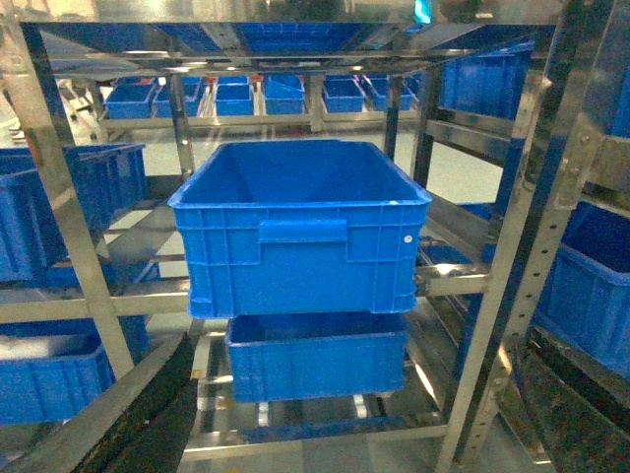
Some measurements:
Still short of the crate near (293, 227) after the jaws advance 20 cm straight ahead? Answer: Yep.
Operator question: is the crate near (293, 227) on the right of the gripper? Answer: Nope.
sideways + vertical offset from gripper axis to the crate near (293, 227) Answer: Left by 4.0 cm / down by 14.7 cm.
